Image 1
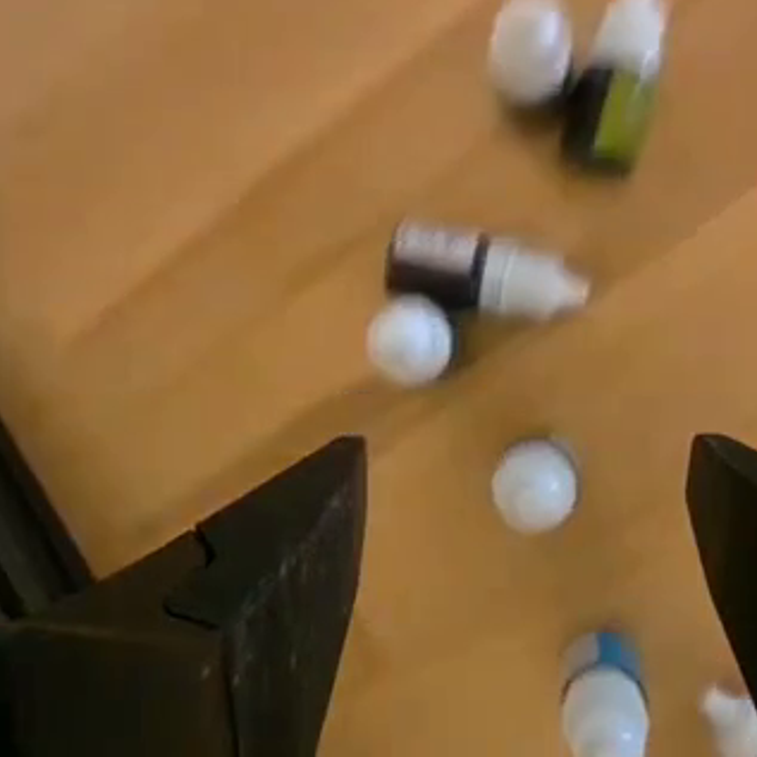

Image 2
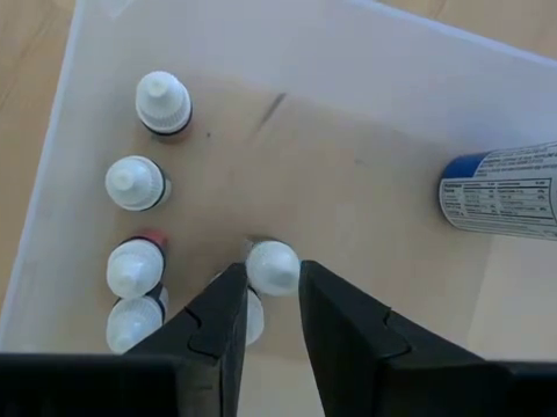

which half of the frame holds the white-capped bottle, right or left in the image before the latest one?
right
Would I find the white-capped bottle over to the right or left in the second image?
left
